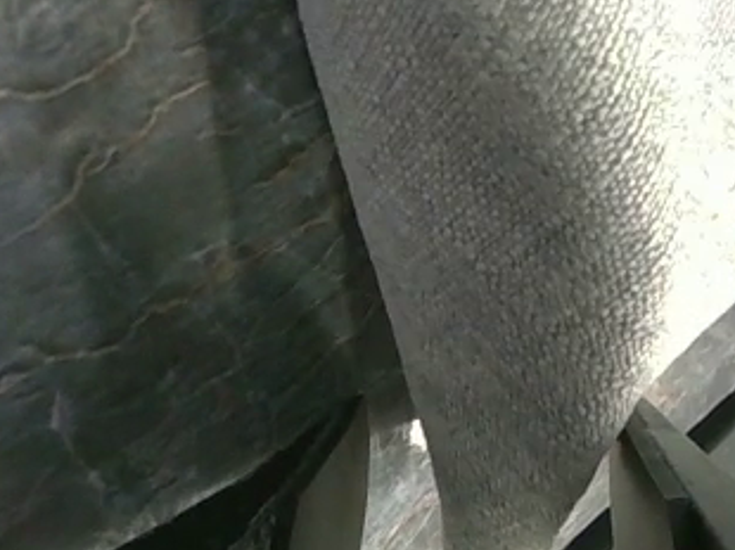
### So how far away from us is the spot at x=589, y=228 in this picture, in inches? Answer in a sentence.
The spot at x=589, y=228 has a depth from the camera of 4.5 in.

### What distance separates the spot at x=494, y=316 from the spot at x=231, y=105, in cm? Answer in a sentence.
distance from the spot at x=494, y=316 to the spot at x=231, y=105 is roughly 4.3 cm

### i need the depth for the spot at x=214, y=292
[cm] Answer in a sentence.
Along the camera's viewing axis, the spot at x=214, y=292 is 12.3 cm out.

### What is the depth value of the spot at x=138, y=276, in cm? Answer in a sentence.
Seen from the camera, the spot at x=138, y=276 lies at a depth of 11.3 cm.

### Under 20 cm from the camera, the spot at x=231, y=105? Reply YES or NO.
YES

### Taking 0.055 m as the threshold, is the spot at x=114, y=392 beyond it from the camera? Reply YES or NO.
YES

